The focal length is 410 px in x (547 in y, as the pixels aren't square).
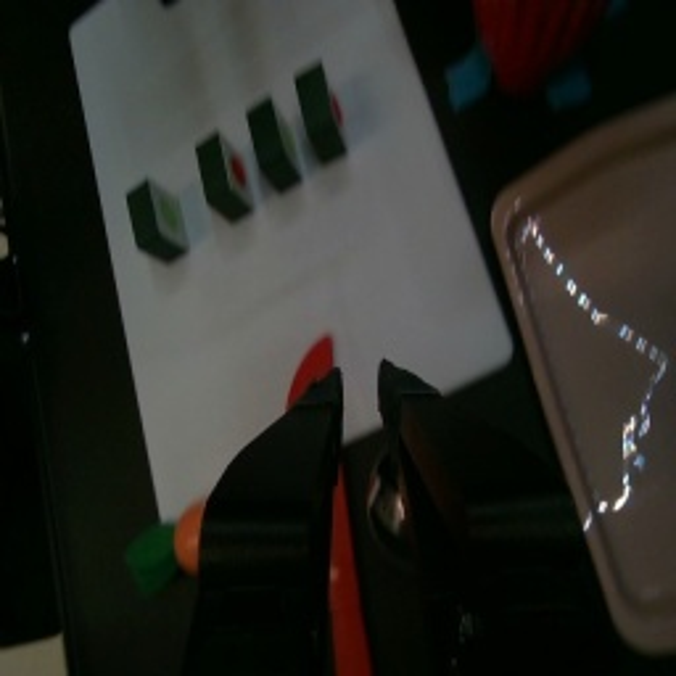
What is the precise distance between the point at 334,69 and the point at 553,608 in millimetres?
333

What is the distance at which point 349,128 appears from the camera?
0.323 metres

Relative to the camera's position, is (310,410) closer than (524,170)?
Yes

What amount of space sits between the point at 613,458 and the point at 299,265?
231 mm

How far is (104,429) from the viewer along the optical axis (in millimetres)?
345

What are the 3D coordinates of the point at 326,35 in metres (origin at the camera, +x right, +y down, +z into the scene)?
(-0.012, -0.188, 0.339)

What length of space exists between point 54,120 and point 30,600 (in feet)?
1.086

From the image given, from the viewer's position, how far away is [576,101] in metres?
0.280

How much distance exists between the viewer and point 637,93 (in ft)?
0.887

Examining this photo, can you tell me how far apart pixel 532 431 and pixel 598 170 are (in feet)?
0.443

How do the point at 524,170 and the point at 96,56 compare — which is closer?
the point at 524,170

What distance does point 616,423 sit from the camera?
0.250 meters

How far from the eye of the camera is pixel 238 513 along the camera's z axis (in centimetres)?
7.3

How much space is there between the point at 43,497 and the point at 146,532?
0.112m

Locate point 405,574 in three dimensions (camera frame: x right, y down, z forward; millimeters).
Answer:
(42, 115, 269)

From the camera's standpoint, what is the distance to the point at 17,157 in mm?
407

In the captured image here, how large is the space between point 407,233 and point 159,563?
9.95 inches

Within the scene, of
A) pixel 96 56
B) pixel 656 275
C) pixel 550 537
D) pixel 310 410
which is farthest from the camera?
pixel 96 56

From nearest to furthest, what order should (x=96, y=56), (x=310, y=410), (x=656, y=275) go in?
(x=310, y=410)
(x=656, y=275)
(x=96, y=56)

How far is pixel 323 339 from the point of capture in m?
0.305

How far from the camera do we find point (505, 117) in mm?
291

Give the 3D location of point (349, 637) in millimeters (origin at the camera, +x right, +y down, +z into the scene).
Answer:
(6, 147, 270)

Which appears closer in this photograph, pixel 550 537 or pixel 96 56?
pixel 550 537
